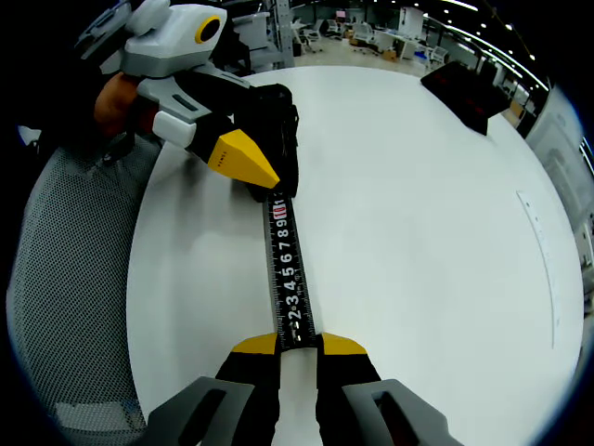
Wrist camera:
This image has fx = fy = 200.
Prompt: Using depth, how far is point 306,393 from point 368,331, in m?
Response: about 0.063 metres

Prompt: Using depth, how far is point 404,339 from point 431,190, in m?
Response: about 0.143 metres

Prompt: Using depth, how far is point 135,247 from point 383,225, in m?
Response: about 0.249 metres

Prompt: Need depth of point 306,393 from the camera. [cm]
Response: about 10.5 centimetres

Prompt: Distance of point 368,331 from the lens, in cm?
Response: about 12.1 centimetres

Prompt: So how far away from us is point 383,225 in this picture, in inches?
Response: about 6.0 inches

